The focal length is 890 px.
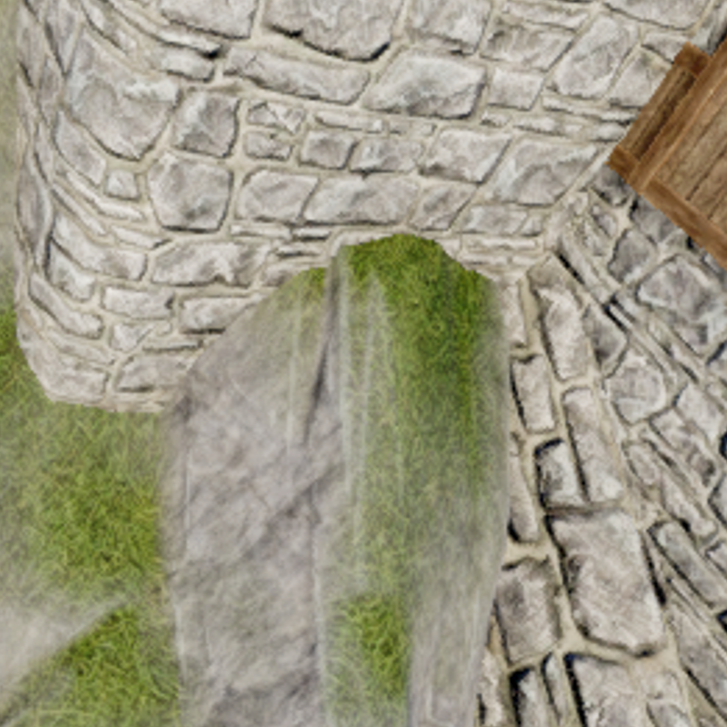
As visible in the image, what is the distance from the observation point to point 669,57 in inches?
267

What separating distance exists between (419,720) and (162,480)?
2585mm

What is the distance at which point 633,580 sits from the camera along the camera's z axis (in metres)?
7.20

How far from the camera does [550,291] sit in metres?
7.76

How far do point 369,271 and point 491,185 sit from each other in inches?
46.3

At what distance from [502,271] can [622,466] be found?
5.91 ft

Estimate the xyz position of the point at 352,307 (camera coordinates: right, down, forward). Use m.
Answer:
(-0.13, -0.40, 6.43)

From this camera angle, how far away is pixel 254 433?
6.53 meters

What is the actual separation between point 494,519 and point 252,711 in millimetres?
2322

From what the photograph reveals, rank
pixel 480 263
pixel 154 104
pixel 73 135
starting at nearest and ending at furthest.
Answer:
pixel 154 104, pixel 73 135, pixel 480 263

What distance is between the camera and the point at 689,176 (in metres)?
6.81

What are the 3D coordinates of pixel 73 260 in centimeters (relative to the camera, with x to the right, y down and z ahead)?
(-199, -71, 580)

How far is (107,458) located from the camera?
6.65m

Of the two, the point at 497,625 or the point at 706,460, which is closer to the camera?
the point at 706,460

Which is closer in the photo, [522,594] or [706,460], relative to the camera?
[706,460]

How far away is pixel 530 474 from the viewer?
769 centimetres

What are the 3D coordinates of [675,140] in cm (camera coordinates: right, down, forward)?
(214, -160, 682)

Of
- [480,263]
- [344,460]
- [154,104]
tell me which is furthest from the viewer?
[480,263]

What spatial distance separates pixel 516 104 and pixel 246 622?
408 cm

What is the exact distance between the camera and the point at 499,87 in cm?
619

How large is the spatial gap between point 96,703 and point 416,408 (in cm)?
314

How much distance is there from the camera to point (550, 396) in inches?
302

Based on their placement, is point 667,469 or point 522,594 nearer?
point 667,469
